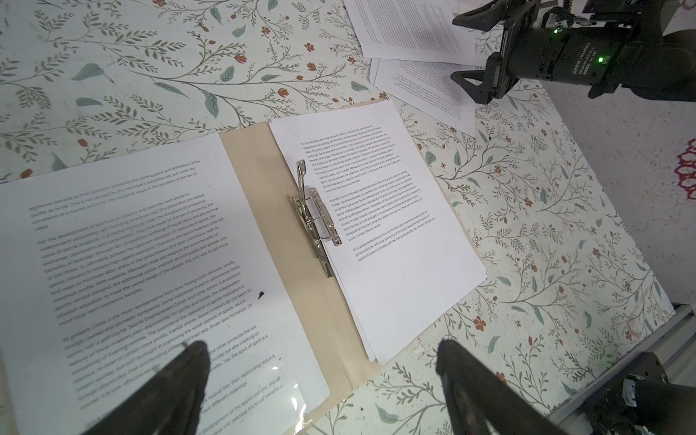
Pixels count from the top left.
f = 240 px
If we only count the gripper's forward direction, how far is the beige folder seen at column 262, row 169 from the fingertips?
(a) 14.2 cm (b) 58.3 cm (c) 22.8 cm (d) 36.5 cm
(c) 22.8 cm
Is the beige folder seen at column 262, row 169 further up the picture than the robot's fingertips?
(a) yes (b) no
(a) yes
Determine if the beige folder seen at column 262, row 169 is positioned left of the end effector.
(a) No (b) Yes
(b) Yes
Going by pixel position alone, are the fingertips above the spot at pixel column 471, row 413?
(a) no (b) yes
(b) yes
